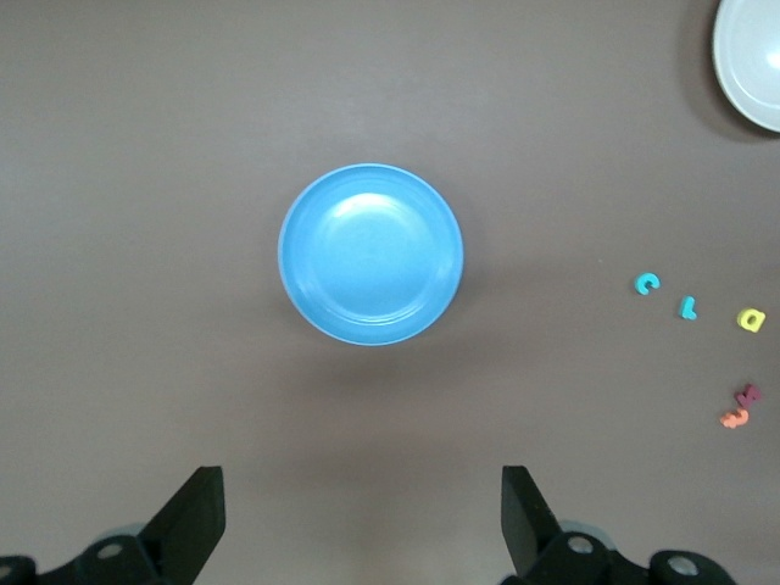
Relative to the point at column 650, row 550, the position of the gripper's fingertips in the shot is higher.
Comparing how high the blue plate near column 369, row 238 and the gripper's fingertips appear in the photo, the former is higher.
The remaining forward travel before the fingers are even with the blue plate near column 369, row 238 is 36.8 cm.
